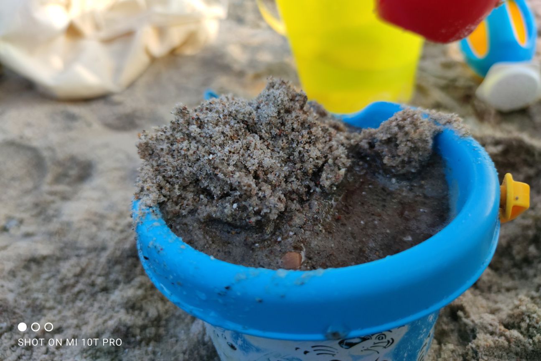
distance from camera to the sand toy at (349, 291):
240 mm
